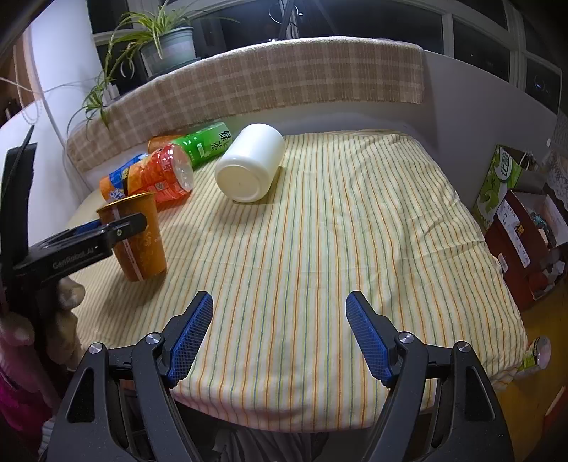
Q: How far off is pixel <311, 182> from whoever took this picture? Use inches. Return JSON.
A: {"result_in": 11}
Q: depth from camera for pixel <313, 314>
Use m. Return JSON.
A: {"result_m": 0.17}
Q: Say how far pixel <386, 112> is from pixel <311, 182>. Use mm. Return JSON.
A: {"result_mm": 251}
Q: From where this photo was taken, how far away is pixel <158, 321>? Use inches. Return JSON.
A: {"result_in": 7}
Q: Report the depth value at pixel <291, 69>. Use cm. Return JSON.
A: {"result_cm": 30}
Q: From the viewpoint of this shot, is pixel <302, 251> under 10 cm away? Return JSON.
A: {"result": false}
